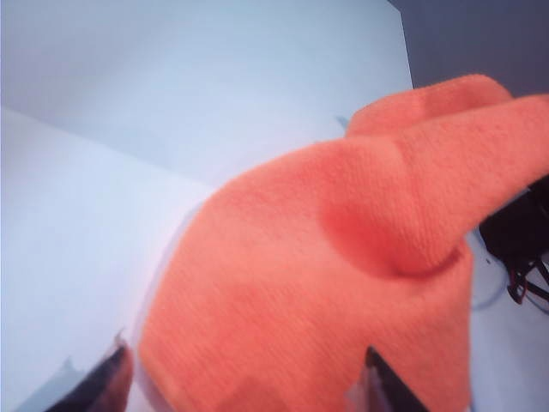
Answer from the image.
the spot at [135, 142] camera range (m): 0.198
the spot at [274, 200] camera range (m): 0.191
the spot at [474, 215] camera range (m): 0.173
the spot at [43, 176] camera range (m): 0.159
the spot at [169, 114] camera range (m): 0.225
